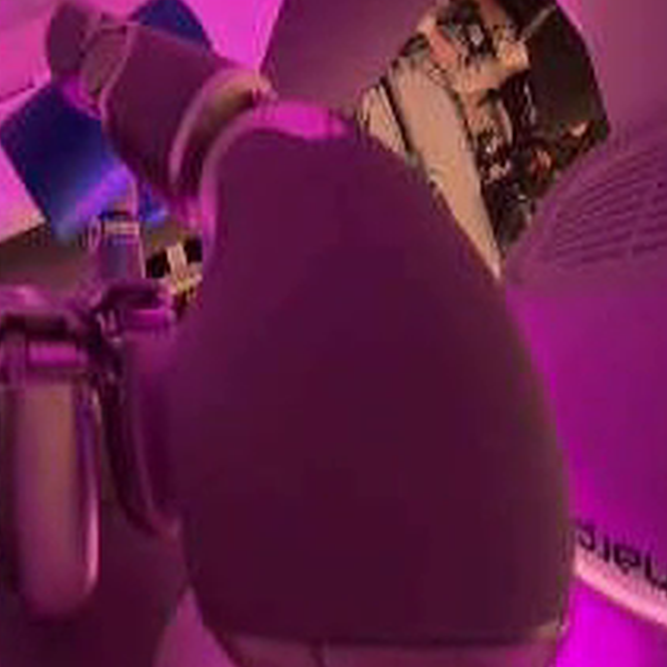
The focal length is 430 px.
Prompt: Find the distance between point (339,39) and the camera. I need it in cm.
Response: 24.4 cm.

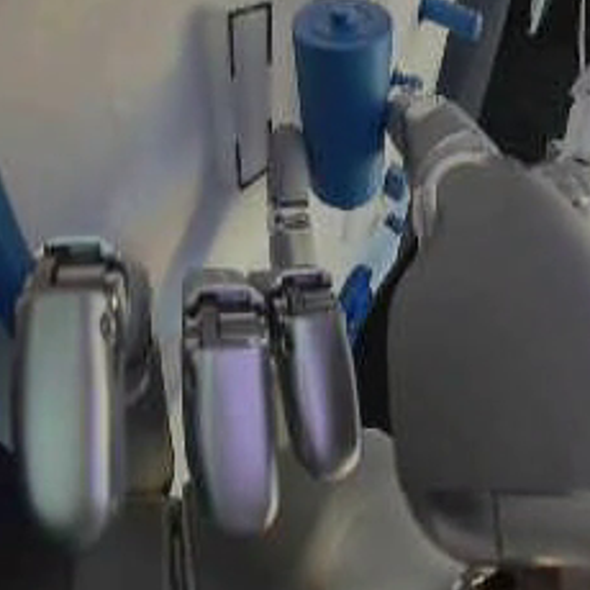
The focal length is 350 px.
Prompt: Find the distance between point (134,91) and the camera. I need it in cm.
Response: 9.1 cm.

